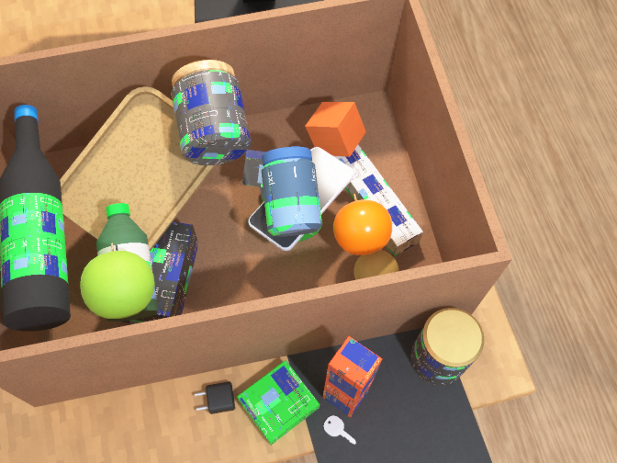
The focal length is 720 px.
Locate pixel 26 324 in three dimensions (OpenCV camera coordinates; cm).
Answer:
(-33.3, 11.0, 84.2)

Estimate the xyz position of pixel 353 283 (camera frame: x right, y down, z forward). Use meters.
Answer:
(0.050, 0.057, 0.796)

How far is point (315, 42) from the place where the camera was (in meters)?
1.011

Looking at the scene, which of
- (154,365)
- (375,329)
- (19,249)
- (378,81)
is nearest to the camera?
(19,249)

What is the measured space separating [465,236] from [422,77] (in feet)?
0.721

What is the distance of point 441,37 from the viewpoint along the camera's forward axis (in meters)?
2.090

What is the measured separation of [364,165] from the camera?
1.059 m

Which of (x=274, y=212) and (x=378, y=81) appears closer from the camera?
(x=274, y=212)

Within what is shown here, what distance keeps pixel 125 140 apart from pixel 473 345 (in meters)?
0.526

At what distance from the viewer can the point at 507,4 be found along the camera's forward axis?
2142mm

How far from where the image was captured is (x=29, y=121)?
0.942 m

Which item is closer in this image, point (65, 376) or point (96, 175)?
point (65, 376)

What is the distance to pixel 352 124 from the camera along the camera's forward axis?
40.61 inches

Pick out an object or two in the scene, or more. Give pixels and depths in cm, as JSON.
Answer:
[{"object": "bottle", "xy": [31, 234], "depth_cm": 84.2}, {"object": "block", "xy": [336, 128], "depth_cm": 100.4}, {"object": "can", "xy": [447, 345], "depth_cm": 88.1}, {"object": "box", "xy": [350, 376], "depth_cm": 78.6}]

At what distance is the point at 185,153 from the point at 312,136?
0.215 m

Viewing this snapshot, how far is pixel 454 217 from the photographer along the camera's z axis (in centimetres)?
94.8

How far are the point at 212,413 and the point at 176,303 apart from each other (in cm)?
15.2

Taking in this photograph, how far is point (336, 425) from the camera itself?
3.101ft
